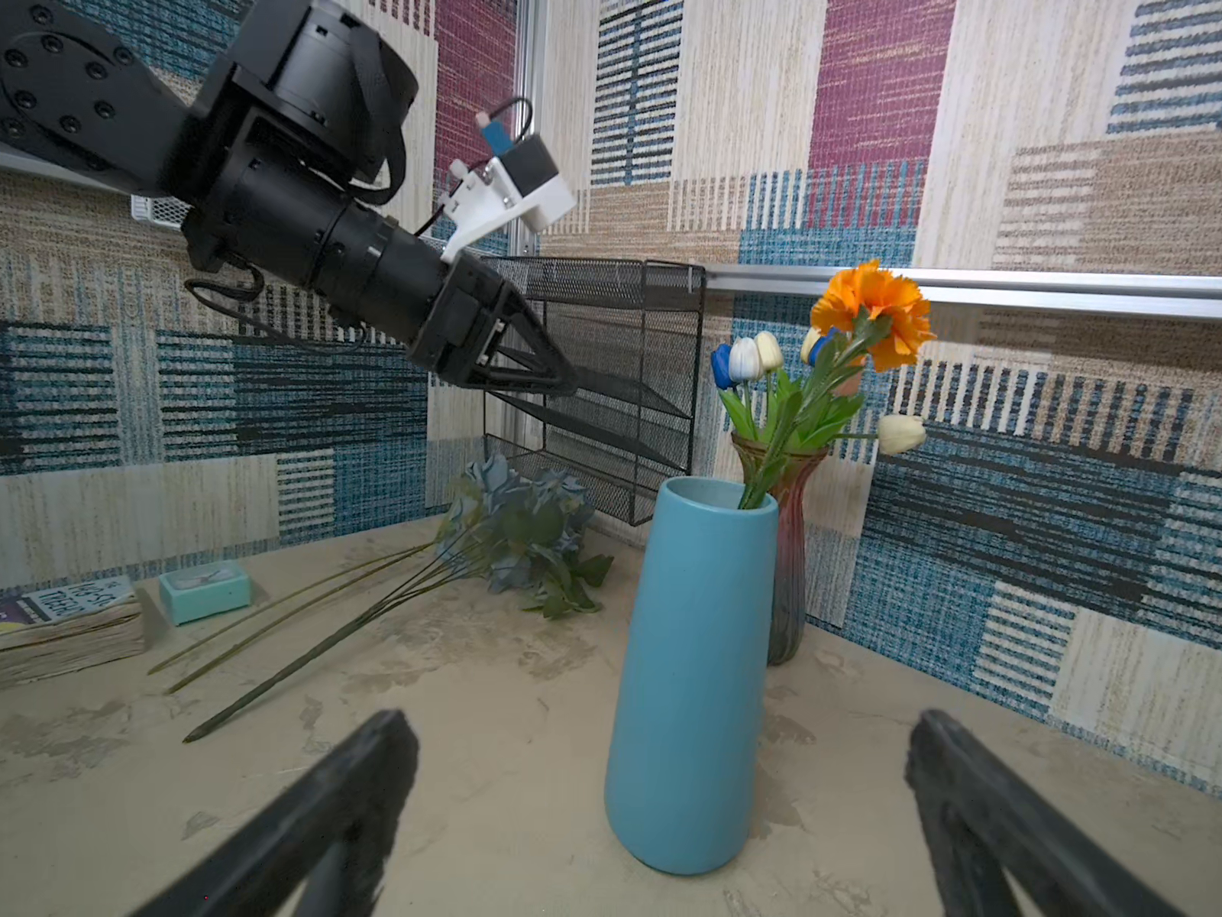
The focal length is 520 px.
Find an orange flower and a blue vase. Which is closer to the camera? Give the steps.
Orange flower: at (869, 288), depth ≈ 32.5 cm
Blue vase: at (691, 695), depth ≈ 29.1 cm
Depths: 29.1 < 32.5
Answer: blue vase
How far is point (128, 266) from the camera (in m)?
0.553
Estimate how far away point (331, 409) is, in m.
0.735
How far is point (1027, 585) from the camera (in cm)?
53.1
